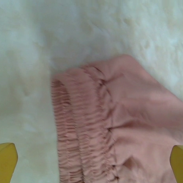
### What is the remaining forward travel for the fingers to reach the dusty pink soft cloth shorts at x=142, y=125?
Looks like 8.1 centimeters.

